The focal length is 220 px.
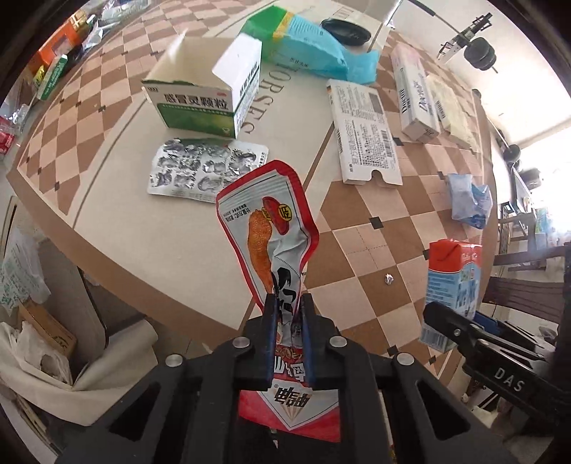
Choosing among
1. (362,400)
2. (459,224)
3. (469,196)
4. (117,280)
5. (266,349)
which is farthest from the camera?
(459,224)

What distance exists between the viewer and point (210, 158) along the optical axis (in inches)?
8.43

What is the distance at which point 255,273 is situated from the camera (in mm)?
119

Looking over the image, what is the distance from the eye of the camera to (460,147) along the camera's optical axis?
0.284 metres

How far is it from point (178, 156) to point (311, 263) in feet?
0.616

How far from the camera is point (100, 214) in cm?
18.9

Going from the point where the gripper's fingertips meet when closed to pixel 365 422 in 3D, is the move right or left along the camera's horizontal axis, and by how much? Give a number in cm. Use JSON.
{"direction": "right", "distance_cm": 2.0}

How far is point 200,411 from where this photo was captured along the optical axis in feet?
0.139

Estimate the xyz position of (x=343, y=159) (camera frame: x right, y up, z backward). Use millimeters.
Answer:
(64, 96, -235)

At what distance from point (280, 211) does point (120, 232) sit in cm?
20.6

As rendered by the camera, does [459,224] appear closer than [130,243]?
No

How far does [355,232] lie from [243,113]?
18.3cm

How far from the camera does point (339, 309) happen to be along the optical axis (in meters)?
0.222

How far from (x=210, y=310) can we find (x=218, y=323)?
0.016m

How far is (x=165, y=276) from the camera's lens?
0.648 feet

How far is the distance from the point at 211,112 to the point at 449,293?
270 millimetres

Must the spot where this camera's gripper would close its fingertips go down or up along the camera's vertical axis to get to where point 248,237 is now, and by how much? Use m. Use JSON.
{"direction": "up", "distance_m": 0.038}

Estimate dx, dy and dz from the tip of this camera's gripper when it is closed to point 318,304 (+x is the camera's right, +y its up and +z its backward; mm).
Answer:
(32, -29, -89)

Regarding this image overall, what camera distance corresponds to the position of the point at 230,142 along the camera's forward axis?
0.219 metres

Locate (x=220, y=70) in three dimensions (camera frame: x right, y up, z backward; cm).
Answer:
(-5.9, 15.0, -14.1)

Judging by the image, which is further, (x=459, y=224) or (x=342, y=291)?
(x=459, y=224)

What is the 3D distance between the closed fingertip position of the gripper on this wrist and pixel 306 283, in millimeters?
90

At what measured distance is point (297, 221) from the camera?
0.100 meters

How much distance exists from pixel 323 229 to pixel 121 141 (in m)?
0.278

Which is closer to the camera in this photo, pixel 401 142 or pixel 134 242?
pixel 134 242

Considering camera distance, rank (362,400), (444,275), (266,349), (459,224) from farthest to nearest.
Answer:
(459,224), (444,275), (266,349), (362,400)

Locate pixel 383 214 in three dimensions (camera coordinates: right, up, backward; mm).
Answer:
(112, 33, -240)
